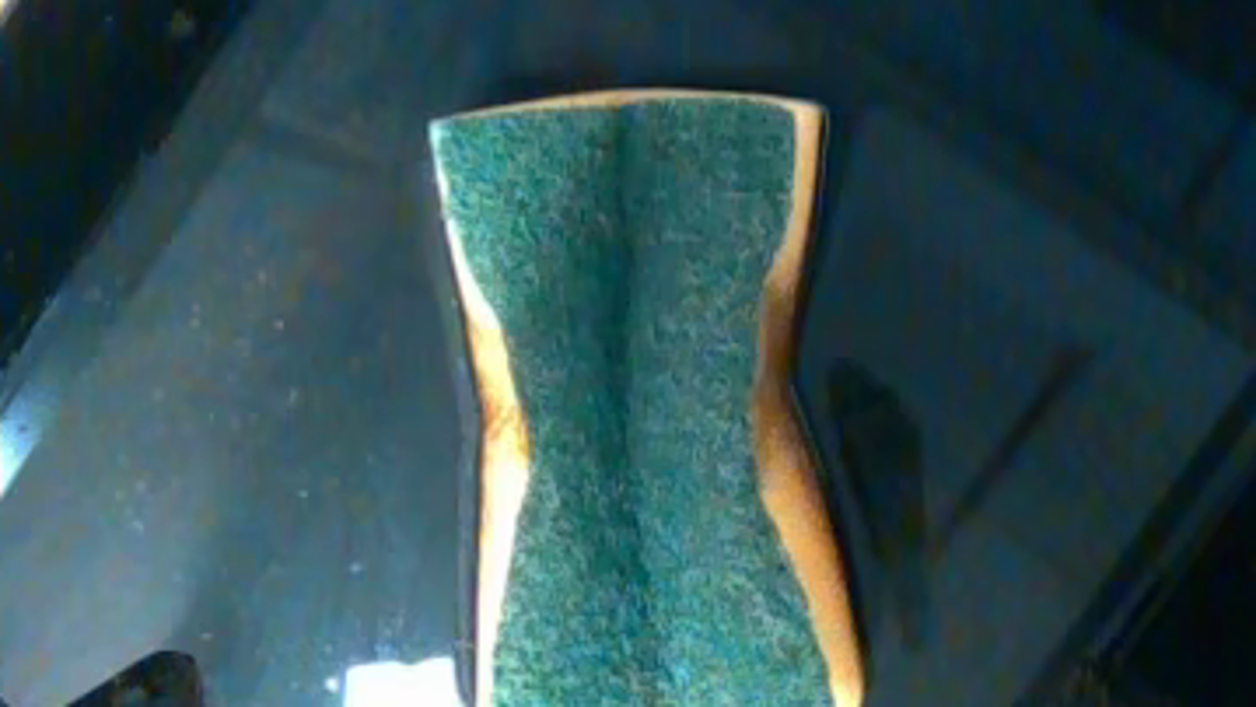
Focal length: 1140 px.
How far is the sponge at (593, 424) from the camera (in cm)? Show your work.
Physical size ~ 4.4 cm
Edges: (481, 432), (798, 412)
Size in the image = sqrt((798 - 481)**2 + (432 - 412)**2) = 318 px
Distance = focal length * physical size / size in the image = 1140 * 4.4 / 318 = 15.8 cm
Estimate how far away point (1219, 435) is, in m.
0.176
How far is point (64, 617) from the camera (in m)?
0.190
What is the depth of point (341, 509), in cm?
18.7
